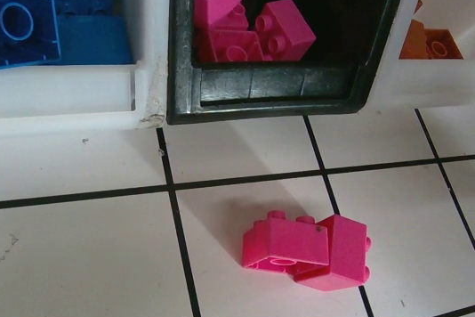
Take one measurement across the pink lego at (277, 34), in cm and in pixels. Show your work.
Real size ≈ 2.8 cm
Endpoints: (261, 45), (303, 18)
Size in pixels = √((303 − 261)² + (45 − 18)²) = 50 px
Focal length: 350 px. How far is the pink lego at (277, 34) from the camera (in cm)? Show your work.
Distance from the camera = focal length × real size ÷ size in pixels = 350 × 2.8 ÷ 50 = 19.6 cm
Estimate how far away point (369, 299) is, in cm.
20.1
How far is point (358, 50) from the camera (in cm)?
19.2
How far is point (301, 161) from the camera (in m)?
0.219
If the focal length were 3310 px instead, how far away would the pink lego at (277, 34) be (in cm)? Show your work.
Distance from the camera = focal length × real size ÷ size in pixels = 3310 × 2.8 ÷ 50 = 185.4 cm
